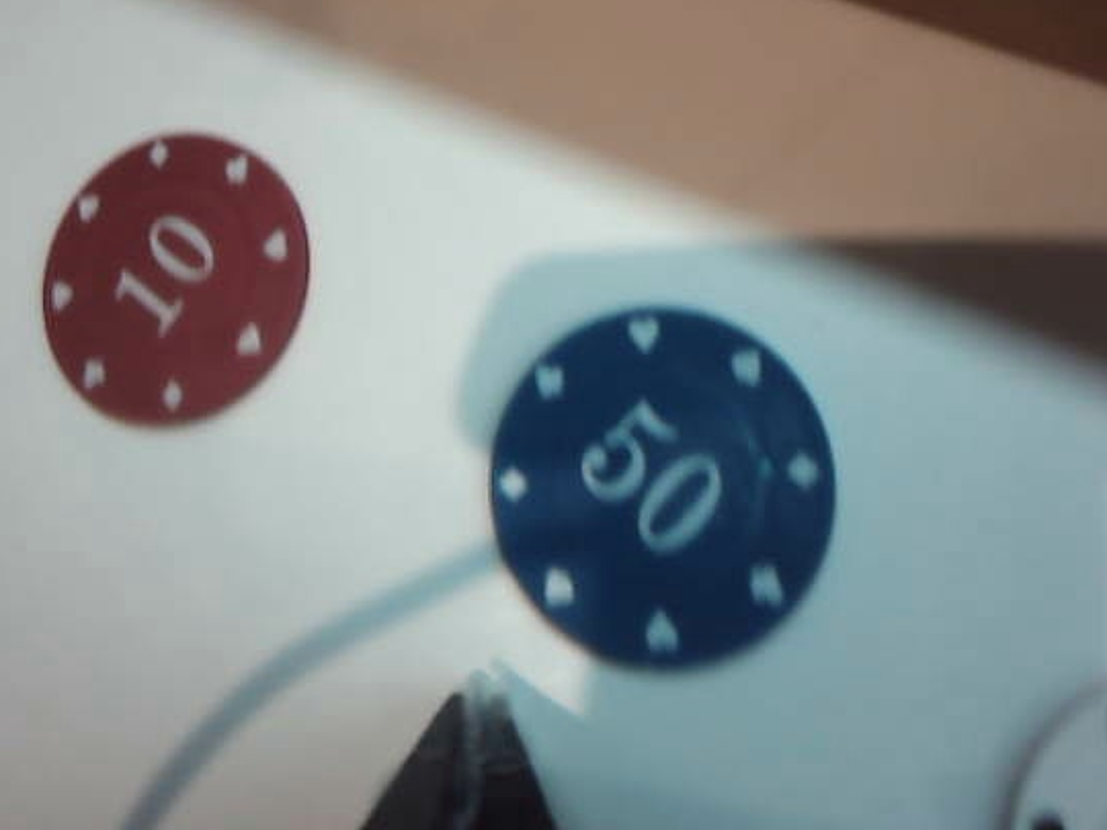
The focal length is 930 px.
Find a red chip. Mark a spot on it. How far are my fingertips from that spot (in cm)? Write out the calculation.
Where the fingertips would meet: pixel (476, 698), depth ≈ 9.6 cm
Red chip: pixel (179, 255), depth ≈ 12.5 cm
Ahead = object depth − fingertip depth = 12.5 − 9.6 = 2.9 cm
Right of the fingertips ≈ -4.2 cm
Down from the fingertips ≈ -4.8 cm
Straight-line distance = √(ahead² + right² + down²) = √(2.9² + (-4.2)² + (-4.8)²) = 7.0 cm
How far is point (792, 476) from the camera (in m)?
0.10
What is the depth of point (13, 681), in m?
0.12
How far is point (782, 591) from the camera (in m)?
0.10
